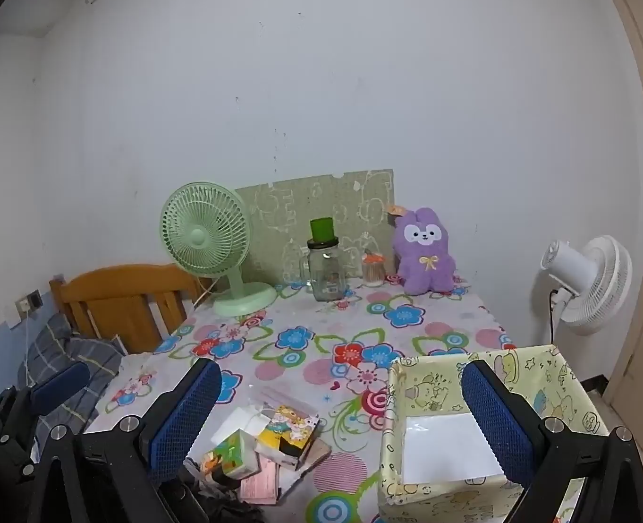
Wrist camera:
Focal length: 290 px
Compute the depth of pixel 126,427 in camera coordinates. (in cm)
6.1 cm.
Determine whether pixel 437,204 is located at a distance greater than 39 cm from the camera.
Yes.
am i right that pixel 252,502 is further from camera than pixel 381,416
No.
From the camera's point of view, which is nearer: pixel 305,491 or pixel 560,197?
Pixel 305,491.
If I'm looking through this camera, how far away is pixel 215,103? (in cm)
68.8 cm.
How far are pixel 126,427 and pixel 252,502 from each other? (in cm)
23.5 cm.
